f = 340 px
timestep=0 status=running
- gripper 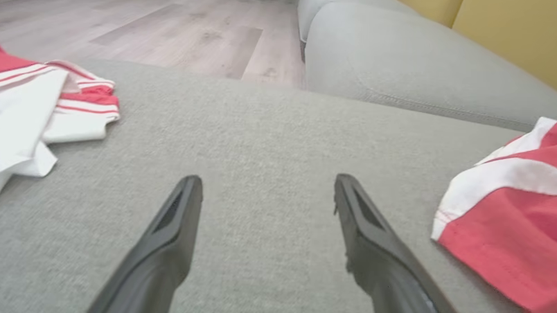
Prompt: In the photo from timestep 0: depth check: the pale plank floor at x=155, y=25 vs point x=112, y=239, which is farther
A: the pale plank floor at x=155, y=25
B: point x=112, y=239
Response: A

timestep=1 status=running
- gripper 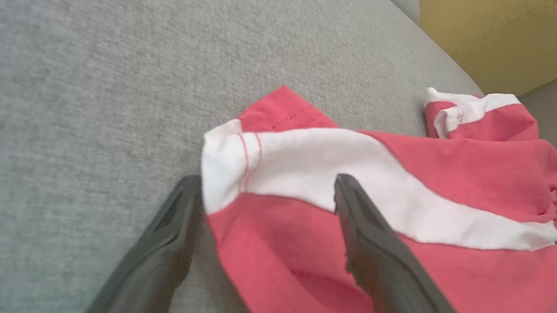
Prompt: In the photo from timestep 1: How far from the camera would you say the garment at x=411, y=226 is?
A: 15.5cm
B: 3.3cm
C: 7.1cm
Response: A

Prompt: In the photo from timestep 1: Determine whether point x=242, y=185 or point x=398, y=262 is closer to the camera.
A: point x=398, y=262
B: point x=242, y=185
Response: A

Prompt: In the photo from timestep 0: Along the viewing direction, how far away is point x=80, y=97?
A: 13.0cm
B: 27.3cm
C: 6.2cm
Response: B

